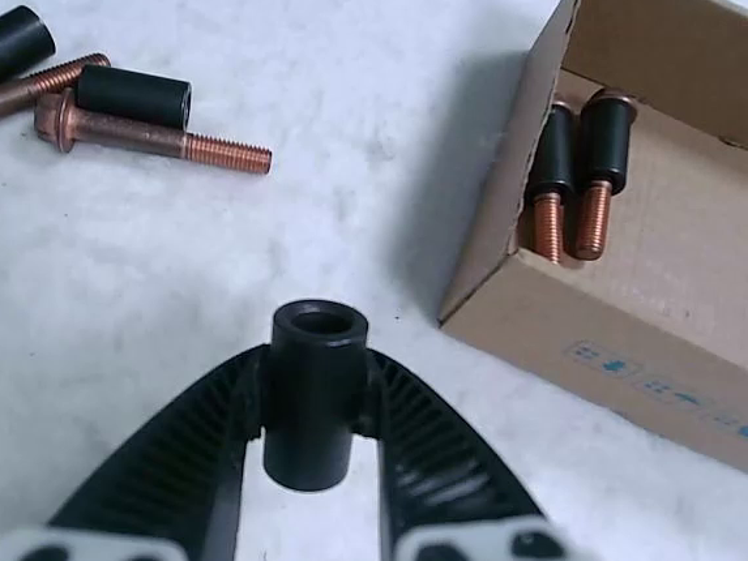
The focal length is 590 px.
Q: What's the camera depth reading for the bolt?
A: Maybe 0.185m.
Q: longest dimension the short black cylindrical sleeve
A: It's about 0.041m long.
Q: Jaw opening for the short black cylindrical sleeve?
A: I'd put it at 0.019m.
